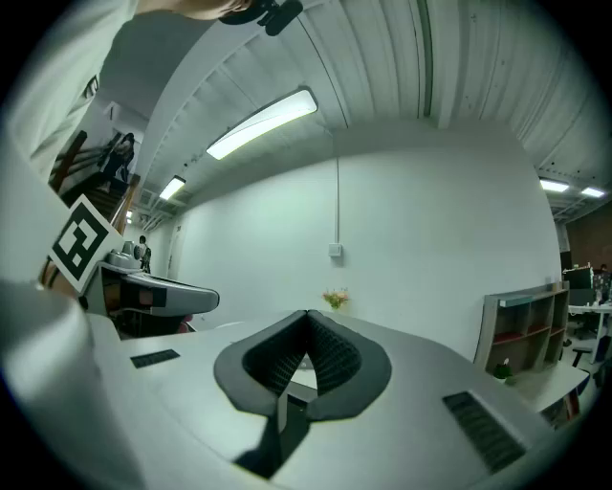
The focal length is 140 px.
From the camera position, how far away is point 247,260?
4.540 ft

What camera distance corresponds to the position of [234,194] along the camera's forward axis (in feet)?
5.664

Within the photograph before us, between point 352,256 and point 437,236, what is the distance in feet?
1.892

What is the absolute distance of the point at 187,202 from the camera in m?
2.588

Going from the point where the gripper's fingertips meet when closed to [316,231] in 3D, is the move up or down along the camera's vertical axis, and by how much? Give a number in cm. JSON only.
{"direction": "up", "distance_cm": 14.0}

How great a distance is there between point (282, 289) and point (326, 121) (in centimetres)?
160.4

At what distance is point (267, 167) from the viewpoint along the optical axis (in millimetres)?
1552

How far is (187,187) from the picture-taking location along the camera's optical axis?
2.232 metres

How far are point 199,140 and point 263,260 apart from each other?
5.481ft

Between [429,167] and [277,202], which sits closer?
[429,167]

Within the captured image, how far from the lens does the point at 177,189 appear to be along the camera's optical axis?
1756mm

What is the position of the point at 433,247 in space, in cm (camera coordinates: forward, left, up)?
(73.9, -78.8, -3.1)

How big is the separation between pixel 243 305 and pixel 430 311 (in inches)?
60.19

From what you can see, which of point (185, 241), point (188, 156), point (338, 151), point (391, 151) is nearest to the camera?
point (391, 151)

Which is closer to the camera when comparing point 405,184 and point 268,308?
point 405,184

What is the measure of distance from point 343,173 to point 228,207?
4.860ft

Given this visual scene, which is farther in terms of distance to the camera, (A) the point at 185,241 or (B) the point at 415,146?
(A) the point at 185,241

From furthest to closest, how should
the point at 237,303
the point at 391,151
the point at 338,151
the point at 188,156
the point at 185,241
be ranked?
the point at 185,241 > the point at 188,156 > the point at 237,303 > the point at 338,151 > the point at 391,151

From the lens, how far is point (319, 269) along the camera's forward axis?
1042 millimetres

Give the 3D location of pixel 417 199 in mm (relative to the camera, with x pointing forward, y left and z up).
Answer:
(829, -748, 292)

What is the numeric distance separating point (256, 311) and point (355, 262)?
0.966 metres

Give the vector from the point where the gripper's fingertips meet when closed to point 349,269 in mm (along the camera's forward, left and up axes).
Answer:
(844, -291, -129)

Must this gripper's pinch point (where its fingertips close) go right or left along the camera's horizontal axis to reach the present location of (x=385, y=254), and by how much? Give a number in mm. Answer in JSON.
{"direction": "right", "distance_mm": 512}

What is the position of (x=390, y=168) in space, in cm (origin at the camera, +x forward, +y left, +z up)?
(94.4, -63.0, 55.7)

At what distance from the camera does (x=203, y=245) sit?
1866 millimetres

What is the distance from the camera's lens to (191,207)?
2401 millimetres

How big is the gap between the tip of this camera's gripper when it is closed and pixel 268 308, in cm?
122.5
